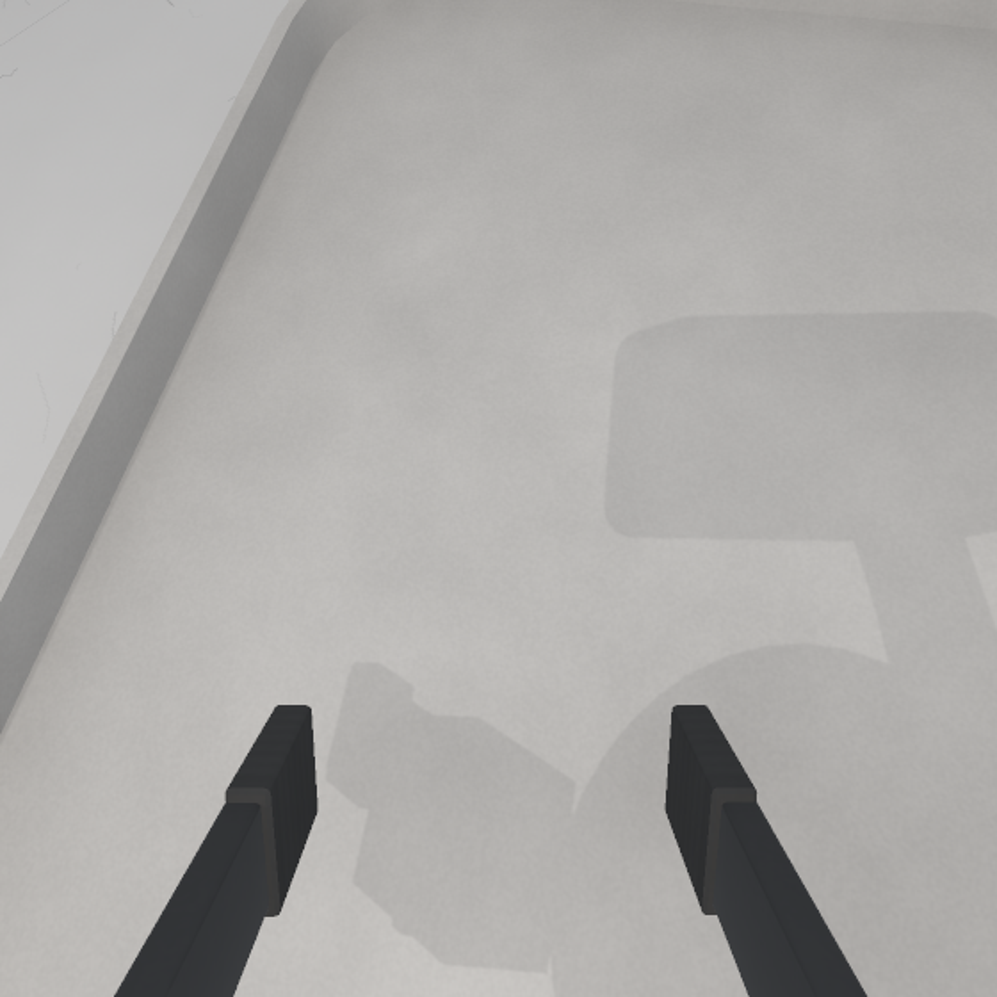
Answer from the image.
Prompt: the tray at (x=536, y=502) relative to the jaws, all three axes please
Round it.
Response: Right: 1 centimetre / up: 3 centimetres / forward: 3 centimetres

Prompt: the point at (x=136, y=54) relative to the jaws, all three axes please
Round it.
Response: Left: 9 centimetres / up: 13 centimetres / forward: 11 centimetres

Prompt: the point at (x=497, y=250) relative to the jaws, all three axes please
Round it.
Response: Right: 0 centimetres / up: 8 centimetres / forward: 6 centimetres

Prompt: Does reaching the point at (x=739, y=752) mean moving the hand left or right?
Response: Right

Prompt: Could you estimate how far the point at (x=739, y=752) is from the camera? Round it.
Response: 10 centimetres

